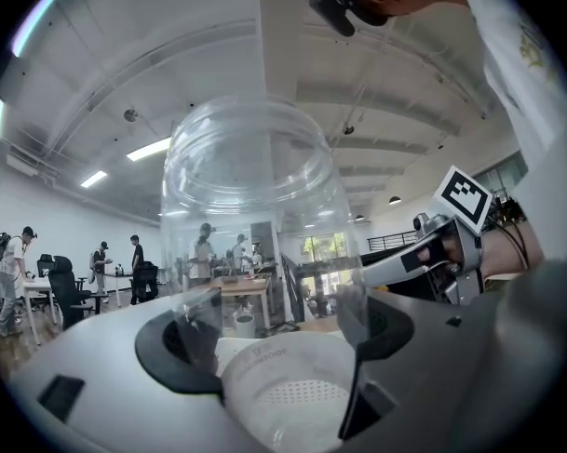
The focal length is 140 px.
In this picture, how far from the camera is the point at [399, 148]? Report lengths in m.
3.442 m
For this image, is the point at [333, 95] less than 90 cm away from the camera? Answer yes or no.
no
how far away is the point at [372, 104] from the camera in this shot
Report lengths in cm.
195.2 cm
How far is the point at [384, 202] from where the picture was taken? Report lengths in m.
5.689 m
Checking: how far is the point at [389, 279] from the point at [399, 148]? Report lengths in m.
5.617 m
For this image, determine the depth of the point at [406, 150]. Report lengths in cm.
346.0 cm
